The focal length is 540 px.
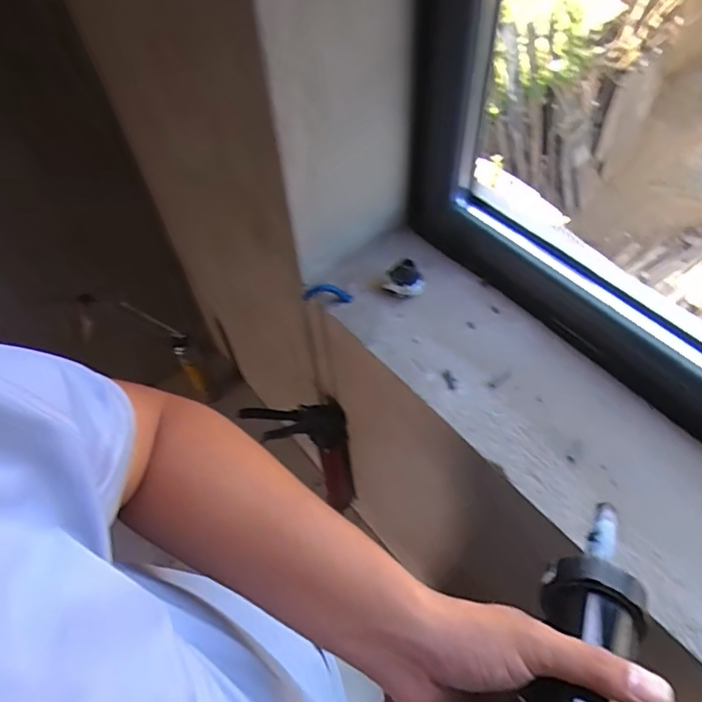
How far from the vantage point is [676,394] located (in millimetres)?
672

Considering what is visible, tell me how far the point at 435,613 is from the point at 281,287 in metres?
1.212

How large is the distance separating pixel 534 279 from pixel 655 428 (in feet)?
0.861

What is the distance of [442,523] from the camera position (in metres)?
1.059

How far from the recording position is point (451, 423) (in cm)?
69.7

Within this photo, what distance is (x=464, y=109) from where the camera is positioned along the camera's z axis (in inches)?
29.66

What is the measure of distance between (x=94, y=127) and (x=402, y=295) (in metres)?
0.720

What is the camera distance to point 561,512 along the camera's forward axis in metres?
0.621

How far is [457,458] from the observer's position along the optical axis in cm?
99.6

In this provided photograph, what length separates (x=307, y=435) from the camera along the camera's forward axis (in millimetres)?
1132

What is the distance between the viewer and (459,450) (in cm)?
98.9

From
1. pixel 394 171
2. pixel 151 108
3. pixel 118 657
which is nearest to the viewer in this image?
pixel 118 657

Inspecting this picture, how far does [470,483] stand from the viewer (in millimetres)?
1006

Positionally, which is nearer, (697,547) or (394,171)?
(697,547)

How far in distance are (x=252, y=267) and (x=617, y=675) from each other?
1229 millimetres

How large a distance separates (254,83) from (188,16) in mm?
212

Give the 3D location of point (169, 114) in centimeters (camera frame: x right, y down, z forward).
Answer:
(-30.1, -39.2, 89.0)

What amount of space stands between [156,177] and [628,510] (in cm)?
105.1

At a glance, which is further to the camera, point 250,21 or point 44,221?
point 44,221

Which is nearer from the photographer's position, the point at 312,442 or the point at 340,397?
the point at 340,397

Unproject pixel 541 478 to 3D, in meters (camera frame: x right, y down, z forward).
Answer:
(0.230, 0.154, 0.650)

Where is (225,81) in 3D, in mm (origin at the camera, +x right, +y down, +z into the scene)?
(-169, -361, 719)

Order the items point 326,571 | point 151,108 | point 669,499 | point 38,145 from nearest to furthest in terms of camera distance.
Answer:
point 326,571
point 669,499
point 151,108
point 38,145
